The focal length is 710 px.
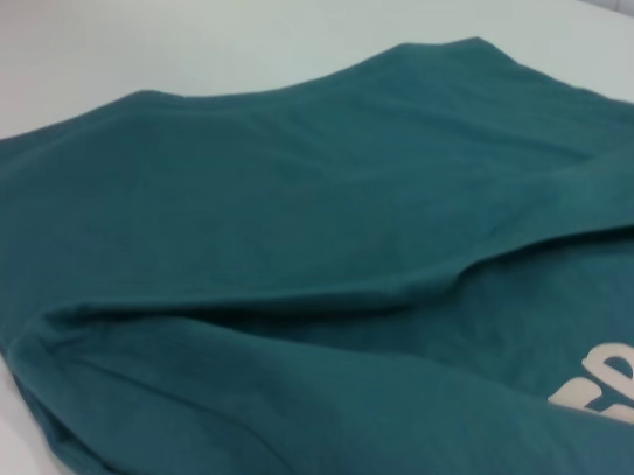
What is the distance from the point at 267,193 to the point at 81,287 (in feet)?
0.426

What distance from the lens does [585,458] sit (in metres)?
0.259

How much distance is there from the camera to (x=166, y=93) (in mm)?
534

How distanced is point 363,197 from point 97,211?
0.152 meters

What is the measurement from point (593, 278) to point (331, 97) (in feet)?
0.846

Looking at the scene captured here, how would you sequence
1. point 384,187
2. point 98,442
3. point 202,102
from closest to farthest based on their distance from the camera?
point 98,442 → point 384,187 → point 202,102

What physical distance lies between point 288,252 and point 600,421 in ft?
0.544

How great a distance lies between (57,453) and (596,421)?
0.201m

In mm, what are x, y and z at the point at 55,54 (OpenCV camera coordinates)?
(-221, -155, 604)

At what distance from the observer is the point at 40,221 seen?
1.245 feet

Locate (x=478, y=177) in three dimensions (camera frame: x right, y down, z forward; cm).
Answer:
(10.1, -3.7, 45.1)

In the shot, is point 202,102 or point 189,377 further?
point 202,102

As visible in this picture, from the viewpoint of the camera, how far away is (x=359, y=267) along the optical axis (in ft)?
1.182

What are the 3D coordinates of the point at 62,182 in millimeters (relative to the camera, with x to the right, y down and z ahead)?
(-149, -32, 414)

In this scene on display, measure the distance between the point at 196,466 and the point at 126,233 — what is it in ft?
0.529

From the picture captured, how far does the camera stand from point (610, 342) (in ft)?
1.070

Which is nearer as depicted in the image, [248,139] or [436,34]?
[248,139]

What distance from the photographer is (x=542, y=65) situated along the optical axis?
0.667m

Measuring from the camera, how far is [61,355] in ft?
0.953

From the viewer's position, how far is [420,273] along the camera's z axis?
35.4cm

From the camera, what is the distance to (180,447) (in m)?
0.254

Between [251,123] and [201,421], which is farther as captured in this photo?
[251,123]

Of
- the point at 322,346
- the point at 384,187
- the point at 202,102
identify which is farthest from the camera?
the point at 202,102
